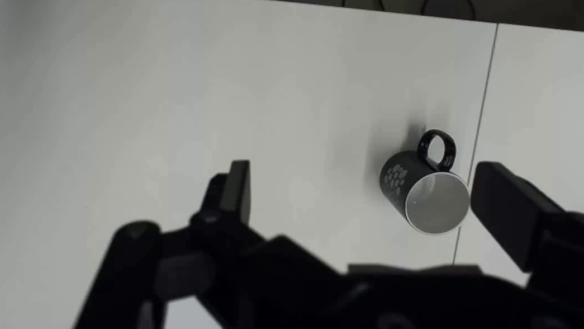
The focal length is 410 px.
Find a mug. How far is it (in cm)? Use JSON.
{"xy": [426, 192], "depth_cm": 59.3}
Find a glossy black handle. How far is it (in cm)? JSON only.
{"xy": [444, 165], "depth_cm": 51.8}
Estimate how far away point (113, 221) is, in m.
0.575
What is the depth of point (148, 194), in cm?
57.0
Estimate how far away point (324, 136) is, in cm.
57.0
